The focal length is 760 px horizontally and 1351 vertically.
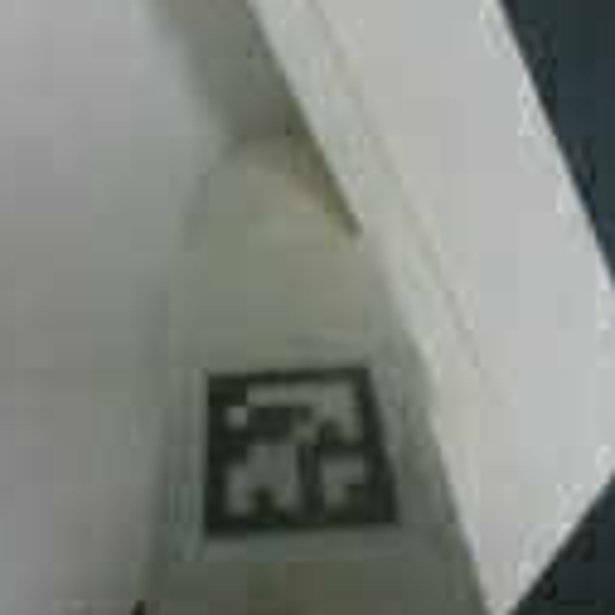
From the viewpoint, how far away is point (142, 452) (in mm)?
149

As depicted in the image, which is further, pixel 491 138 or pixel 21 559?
pixel 21 559

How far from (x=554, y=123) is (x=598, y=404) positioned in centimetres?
3.4

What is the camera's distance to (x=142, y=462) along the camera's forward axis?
0.149 m

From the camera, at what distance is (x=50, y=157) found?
134 mm

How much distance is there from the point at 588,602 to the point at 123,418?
10.4cm

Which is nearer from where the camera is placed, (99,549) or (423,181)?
(423,181)

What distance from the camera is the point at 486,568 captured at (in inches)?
5.25

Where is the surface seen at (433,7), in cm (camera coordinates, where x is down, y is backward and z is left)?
(-2.4, -11.1, -1.8)

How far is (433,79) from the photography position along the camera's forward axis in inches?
4.47

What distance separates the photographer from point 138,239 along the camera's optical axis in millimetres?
139

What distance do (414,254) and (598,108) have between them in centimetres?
5.1

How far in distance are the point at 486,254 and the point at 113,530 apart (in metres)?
0.079

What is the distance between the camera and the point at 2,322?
0.139 m

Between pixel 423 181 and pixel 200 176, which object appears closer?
pixel 423 181

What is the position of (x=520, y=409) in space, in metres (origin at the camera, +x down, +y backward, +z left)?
(0.009, -0.128, -0.035)

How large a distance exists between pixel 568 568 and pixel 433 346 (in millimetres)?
66

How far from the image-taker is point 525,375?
12.7 cm

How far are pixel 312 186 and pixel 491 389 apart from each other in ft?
0.113

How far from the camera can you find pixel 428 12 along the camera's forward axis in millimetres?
111

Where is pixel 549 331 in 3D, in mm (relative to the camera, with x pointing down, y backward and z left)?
(2, -126, -39)
